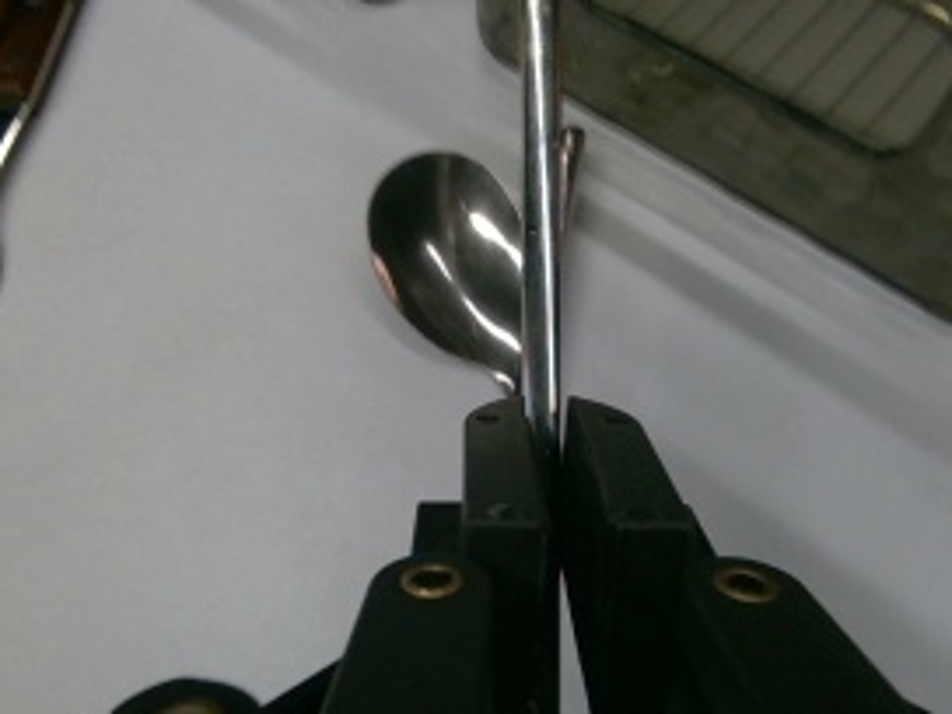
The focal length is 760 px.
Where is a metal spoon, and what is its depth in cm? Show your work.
Pixel: (439, 218)
Edge pixels: (444, 155), (444, 348)
Span in pixels = 348 - 155 = 193 px
True span ≈ 4.4 cm
Distance from the camera = focal length · true span / span in pixels = 760 · 4.4 / 193 = 17.3 cm
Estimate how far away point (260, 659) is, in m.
0.149
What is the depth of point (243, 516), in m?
0.162
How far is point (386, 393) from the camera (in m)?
0.171
